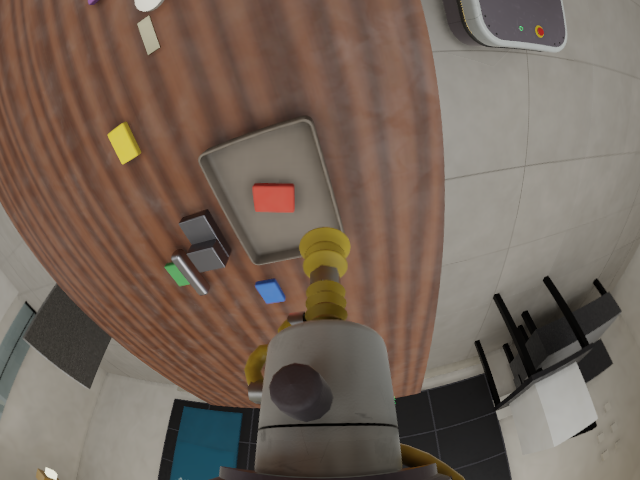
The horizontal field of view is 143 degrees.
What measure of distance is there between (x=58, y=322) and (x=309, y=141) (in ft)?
5.095

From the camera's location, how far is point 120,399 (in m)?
2.977

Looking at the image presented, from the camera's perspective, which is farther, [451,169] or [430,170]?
[451,169]

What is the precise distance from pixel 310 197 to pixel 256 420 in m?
3.247

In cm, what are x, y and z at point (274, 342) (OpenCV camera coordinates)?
(-1.4, 3.1, 7.2)

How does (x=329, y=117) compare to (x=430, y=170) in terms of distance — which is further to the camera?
(x=430, y=170)

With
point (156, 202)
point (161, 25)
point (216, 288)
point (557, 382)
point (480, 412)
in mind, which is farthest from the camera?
point (480, 412)

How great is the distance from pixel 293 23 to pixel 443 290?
177.3 cm

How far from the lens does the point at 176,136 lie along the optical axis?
10.62 inches

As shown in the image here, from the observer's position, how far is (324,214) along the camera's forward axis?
34.2cm

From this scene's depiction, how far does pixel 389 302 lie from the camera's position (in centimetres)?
46.7

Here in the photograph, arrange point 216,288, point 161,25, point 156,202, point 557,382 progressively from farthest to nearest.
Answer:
1. point 557,382
2. point 216,288
3. point 156,202
4. point 161,25

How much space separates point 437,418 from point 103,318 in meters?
2.921

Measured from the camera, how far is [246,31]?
7.86 inches

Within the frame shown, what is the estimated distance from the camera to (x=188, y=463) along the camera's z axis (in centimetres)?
207.0

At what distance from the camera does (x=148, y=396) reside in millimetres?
3006

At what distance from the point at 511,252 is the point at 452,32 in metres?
1.404

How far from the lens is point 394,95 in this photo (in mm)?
246

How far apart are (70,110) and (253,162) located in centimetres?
32.1

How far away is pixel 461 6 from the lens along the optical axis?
0.511m

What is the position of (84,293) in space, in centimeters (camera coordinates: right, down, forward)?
(-65.5, 14.9, 49.0)

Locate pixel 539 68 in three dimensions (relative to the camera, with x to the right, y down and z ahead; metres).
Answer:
(1.042, -0.814, 0.699)

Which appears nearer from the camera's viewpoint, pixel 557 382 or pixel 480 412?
pixel 557 382
